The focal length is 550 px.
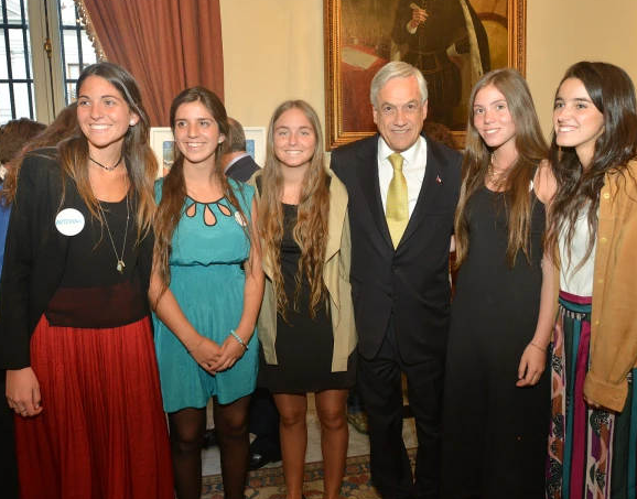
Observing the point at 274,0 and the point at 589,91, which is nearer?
the point at 589,91

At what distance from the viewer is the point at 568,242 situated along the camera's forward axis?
1.85 metres

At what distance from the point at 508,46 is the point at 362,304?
3830 mm

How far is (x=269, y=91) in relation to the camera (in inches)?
183

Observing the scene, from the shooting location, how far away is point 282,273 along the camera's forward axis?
223 centimetres

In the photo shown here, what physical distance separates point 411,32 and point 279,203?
3.20 metres

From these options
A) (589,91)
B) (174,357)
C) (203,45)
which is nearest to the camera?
(589,91)

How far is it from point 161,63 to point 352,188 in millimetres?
2597

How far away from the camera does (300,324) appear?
88.3 inches

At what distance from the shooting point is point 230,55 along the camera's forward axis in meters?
4.52

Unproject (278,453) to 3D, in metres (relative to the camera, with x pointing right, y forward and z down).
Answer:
(-0.24, 3.20, 1.20)

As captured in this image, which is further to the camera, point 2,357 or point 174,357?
point 174,357

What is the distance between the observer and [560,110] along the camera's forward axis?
186cm

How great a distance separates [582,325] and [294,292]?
1056 mm

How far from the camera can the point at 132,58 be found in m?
4.21

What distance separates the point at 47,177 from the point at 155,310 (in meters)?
0.60

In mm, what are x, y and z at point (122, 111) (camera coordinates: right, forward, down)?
(-670, 1913, -471)

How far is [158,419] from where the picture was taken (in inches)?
79.4

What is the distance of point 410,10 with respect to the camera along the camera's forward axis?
187 inches

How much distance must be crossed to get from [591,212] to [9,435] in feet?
7.93

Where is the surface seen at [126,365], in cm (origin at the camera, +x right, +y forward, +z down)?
(-68, 194, 41)

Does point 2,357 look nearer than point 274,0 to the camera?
Yes

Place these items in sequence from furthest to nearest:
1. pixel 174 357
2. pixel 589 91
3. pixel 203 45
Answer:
pixel 203 45 → pixel 174 357 → pixel 589 91
